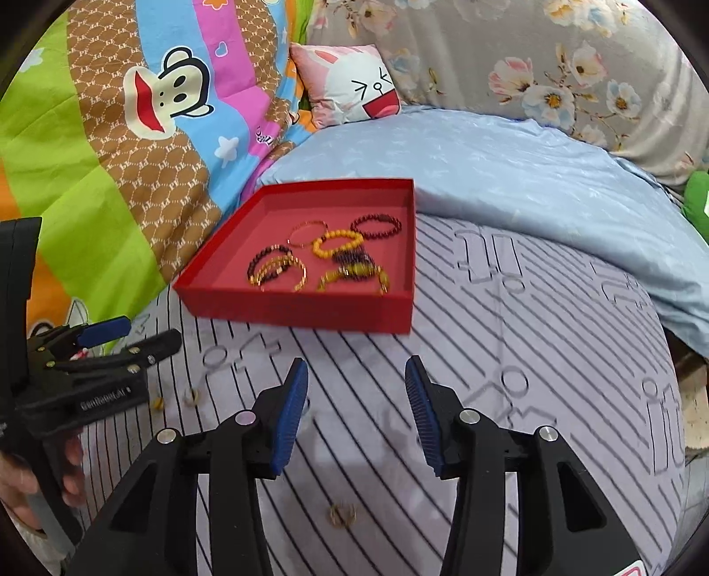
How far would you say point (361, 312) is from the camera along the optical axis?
22.0 centimetres

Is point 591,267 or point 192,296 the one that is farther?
point 591,267

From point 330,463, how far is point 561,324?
9.69 inches

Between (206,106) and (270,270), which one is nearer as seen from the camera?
(270,270)

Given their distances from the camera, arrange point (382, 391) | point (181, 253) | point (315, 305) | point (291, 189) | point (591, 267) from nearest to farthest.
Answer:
point (382, 391)
point (315, 305)
point (591, 267)
point (181, 253)
point (291, 189)

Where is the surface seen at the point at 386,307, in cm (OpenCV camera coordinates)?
(2.3, 0.7, 21.0)

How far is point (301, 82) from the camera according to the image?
67.9cm

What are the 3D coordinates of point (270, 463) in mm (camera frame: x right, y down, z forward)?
(-22, 43, 60)

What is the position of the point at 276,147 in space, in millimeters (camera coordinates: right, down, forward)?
(-182, -346, 546)

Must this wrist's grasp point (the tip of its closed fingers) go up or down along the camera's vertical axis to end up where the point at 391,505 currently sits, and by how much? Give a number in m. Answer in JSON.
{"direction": "down", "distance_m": 0.097}

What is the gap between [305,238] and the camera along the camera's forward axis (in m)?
0.360

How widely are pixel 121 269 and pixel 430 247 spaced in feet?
1.361

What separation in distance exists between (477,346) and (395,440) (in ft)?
0.346

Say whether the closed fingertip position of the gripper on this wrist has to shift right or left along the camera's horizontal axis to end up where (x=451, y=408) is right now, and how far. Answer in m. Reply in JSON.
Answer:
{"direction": "right", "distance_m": 0.031}

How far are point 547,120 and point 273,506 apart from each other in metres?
1.275

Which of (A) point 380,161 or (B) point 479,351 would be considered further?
(A) point 380,161

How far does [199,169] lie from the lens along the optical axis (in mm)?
346

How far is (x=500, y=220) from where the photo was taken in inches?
13.08

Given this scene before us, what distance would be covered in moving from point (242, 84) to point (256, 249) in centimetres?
42.2

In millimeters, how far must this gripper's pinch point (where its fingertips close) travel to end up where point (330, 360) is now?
98

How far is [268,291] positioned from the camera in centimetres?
21.9

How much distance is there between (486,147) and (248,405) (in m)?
0.673

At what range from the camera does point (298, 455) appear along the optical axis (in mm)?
169

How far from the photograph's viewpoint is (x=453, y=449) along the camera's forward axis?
6.6cm

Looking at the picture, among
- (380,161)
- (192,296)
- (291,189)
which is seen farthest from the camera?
(380,161)

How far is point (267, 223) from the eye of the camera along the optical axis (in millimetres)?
405

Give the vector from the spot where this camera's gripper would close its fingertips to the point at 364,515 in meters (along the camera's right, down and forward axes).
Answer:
(0.004, 0.103, 0.006)
